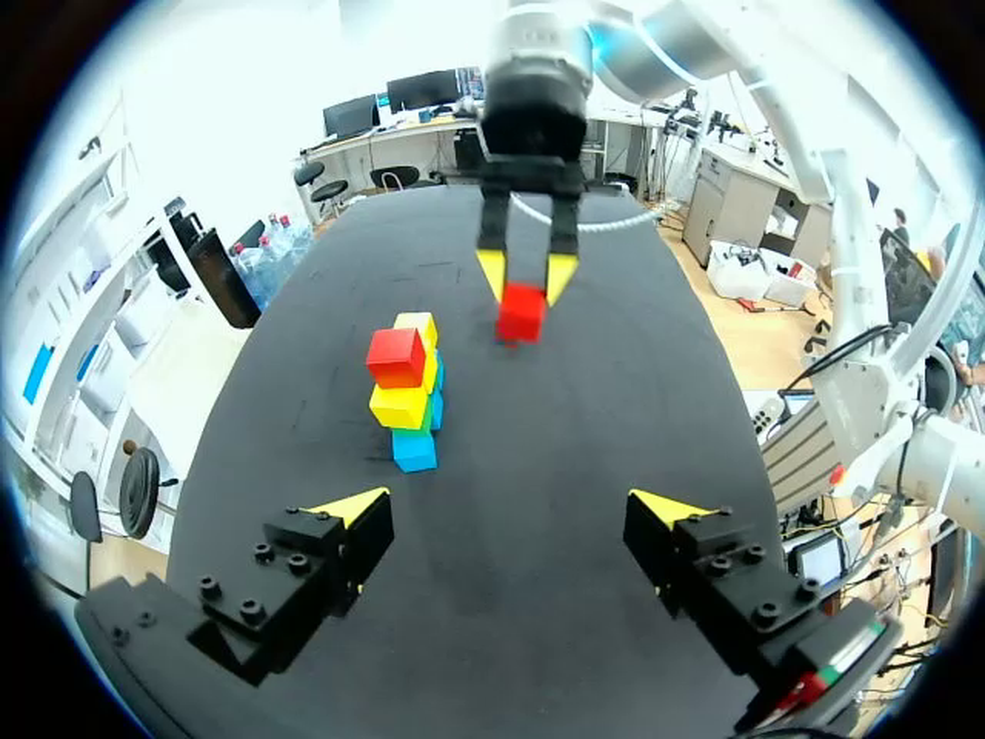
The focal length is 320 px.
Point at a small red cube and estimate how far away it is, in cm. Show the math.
Pixel: (525, 300)
Edge pixels: (516, 340), (528, 284)
Apparent size = sqrt((528 - 516)^2 + (340 - 284)^2) = 57 px
Physical size: about 4.1 cm
Distance from the camera = focal length * physical size / apparent size = 320 * 4.1 / 57 = 23.0 cm
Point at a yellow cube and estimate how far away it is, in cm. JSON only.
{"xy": [397, 407], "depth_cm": 20.6}
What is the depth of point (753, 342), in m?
1.360
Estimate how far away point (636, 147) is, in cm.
207.0
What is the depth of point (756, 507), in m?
0.222
